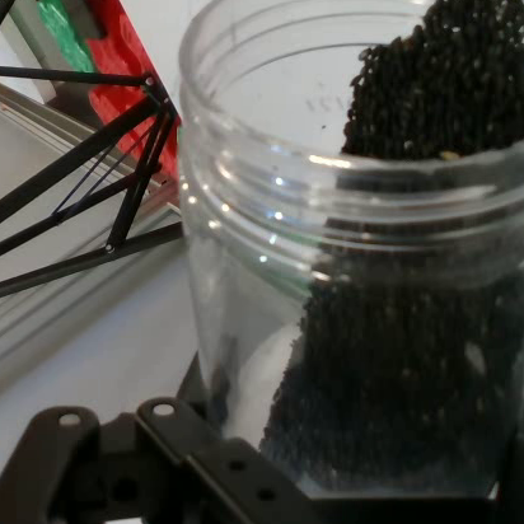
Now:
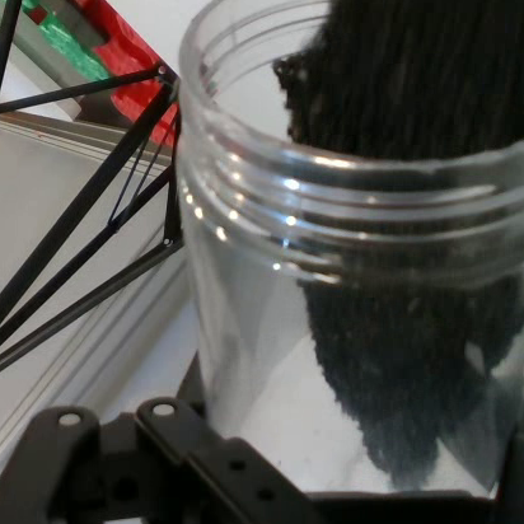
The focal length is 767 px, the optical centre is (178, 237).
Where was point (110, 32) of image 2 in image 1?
[108, 30]
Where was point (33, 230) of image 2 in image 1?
out of view
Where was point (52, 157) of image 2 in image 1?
[10, 133]
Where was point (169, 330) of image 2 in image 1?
[82, 335]
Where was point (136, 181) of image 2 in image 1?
[91, 182]
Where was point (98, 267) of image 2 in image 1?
[28, 254]
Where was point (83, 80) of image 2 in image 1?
[66, 67]
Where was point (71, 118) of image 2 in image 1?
[43, 101]
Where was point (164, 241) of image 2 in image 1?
[106, 246]
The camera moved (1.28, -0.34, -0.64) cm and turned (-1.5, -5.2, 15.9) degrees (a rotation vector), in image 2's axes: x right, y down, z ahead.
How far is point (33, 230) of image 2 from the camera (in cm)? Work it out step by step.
Match in image 1: out of view, so can't triangulate
Estimated depth ≈ 170.9 cm
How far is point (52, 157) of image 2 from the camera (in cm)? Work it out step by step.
Match in image 1: (10, 133)
Lens distortion: small
With the camera's turn undone = (10, 133) rotated by (1.5, 5.2, -15.9) degrees = (56, 155)
Disparity in x = 56 - 52 = 4 px, too small to triangulate
Estimated depth ≈ 190.3 cm
